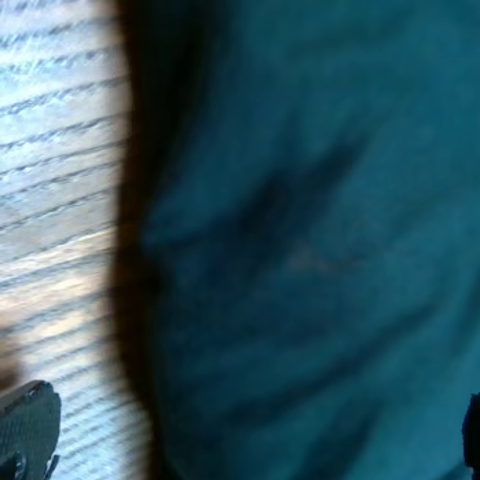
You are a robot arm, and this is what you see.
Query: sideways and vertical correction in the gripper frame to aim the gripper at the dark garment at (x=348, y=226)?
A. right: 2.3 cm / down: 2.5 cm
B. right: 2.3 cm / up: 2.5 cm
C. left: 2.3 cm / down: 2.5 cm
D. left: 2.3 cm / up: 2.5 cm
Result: B.
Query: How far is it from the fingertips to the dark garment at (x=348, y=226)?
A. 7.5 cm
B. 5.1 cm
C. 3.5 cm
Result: B.
